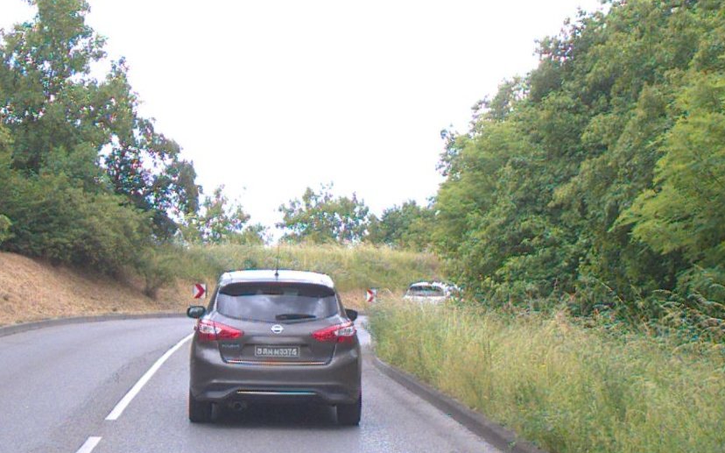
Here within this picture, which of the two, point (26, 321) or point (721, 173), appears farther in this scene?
point (26, 321)

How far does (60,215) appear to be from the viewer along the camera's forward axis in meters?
47.9

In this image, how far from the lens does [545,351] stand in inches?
568

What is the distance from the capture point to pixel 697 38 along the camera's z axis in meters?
19.9

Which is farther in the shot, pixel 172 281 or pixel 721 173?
pixel 172 281

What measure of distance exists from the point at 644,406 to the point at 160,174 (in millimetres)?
51114

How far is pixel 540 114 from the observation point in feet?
77.5

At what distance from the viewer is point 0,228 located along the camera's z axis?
1807 inches

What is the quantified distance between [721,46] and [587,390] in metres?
8.36

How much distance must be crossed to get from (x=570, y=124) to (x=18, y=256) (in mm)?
26755

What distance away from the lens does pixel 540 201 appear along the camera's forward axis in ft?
76.8

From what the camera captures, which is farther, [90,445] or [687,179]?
[687,179]

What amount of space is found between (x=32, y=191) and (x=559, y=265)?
90.9ft

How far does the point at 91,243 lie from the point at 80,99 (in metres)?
6.03

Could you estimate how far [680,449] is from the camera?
8.58m

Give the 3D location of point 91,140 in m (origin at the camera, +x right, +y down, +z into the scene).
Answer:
(-10.16, -3.06, 52.47)

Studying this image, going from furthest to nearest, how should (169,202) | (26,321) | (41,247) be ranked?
(169,202)
(41,247)
(26,321)

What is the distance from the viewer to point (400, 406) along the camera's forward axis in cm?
1659

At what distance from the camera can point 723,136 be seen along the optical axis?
13066 millimetres

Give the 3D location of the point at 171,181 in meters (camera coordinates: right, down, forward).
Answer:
(-8.14, -1.82, 59.75)

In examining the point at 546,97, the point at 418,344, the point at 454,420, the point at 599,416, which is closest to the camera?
the point at 599,416

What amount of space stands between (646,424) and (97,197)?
41852mm

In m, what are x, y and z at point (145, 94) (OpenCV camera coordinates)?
(-9.53, -5.55, 61.77)
